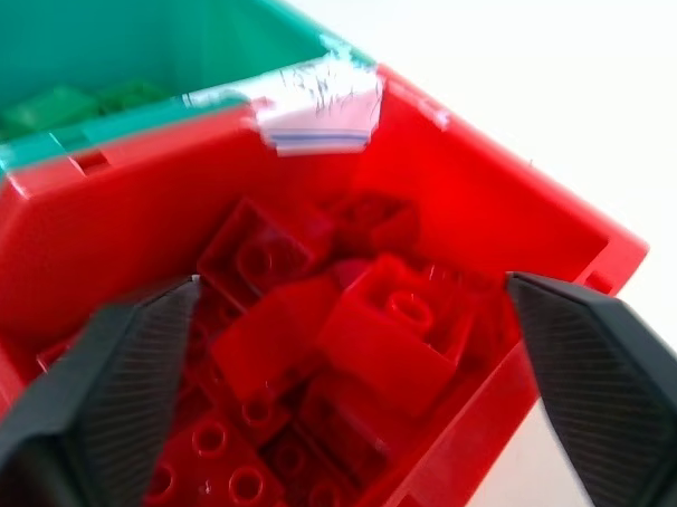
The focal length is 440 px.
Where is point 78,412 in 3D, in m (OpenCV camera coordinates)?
(-0.033, 0.020, 0.055)

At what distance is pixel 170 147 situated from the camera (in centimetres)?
12.1

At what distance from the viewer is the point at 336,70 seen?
0.543 ft

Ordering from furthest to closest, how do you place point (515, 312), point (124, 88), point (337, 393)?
point (124, 88), point (337, 393), point (515, 312)

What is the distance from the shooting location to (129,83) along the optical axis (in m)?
0.221

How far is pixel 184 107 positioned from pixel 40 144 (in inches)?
1.62

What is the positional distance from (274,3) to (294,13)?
10mm

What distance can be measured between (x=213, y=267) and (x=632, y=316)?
12.3cm

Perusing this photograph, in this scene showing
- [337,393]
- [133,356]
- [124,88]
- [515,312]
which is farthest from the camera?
[124,88]

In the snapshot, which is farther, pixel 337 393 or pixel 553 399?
pixel 337 393

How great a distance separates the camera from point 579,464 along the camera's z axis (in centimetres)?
7.5

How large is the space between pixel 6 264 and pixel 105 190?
29 mm

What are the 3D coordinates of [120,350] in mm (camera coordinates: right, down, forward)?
(-32, 14, 64)

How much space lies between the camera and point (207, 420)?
119mm

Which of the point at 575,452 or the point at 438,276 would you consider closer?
the point at 575,452

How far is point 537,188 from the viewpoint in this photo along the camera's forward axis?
150mm

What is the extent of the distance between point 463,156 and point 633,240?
62 mm

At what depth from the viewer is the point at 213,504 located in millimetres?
107

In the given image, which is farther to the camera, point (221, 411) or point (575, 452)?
point (221, 411)

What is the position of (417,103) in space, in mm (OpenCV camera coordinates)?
(30, -57, 166)

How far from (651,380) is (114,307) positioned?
82mm

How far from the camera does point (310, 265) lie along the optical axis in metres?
0.153

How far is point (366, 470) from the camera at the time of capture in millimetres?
126
